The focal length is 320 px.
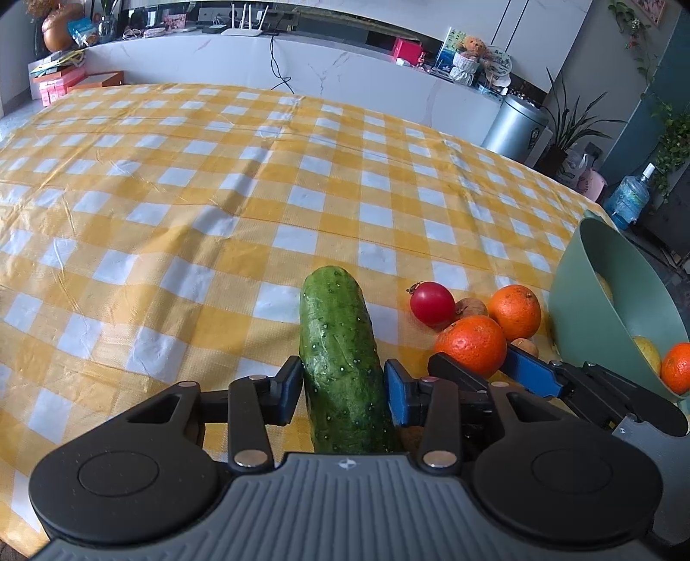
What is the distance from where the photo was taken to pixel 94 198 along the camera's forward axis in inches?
8.30

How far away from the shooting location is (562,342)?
0.705 feet

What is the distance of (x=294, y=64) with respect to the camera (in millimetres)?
1289

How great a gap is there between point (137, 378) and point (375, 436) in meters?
0.125

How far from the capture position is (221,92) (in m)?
0.388

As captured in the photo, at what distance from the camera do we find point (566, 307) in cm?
21.0

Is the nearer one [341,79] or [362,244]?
[362,244]

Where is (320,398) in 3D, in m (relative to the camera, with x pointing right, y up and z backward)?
(-0.011, -0.046, -0.128)

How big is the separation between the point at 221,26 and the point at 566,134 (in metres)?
2.082

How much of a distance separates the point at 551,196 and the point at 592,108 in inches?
75.82

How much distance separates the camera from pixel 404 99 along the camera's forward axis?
1.424 meters

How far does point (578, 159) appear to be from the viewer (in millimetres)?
1565

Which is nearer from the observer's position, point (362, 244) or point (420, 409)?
point (420, 409)

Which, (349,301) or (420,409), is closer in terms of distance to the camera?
(420,409)

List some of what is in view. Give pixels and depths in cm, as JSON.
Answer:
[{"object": "fruits", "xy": [470, 345], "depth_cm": 16.7}]

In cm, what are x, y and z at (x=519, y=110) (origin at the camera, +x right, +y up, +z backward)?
(82.2, 84.5, -119.8)

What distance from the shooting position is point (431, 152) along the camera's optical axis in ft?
1.306

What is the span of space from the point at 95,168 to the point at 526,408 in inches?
14.81
